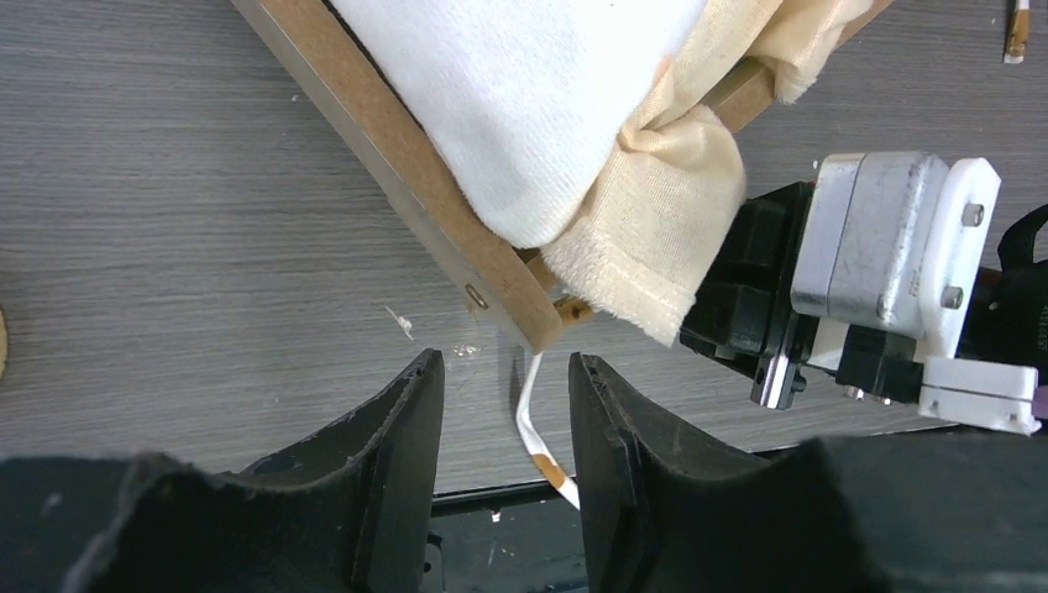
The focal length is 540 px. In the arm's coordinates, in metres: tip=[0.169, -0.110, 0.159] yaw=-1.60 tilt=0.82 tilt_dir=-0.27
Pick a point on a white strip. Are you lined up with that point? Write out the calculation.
White strip: at (536, 447)
Where the gripper would land if lowered vertically: (447, 308)
Error right in the image ~ 0.052 m
Error up in the image ~ -0.085 m
Image right, in the arm's axes = (cos(yaw), sin(yaw)) = (cos(-1.60), sin(-1.60)) = (-0.029, -1.000)
Image up, in the arm's axes = (-sin(yaw), cos(yaw)) = (1.000, -0.029)
Move = error right * image right + error up * image up = 0.052 * (-0.029, -1.000) + (-0.085) * (1.000, -0.029) = (-0.087, -0.050) m
Goal = tip + move = (0.169, -0.110) + (-0.087, -0.050) = (0.082, -0.160) m
Distance to move = sqrt((-0.087)**2 + (-0.050)**2) = 0.100 m
Lined up (within 0.02 m)? 0.100 >= 0.02, so no
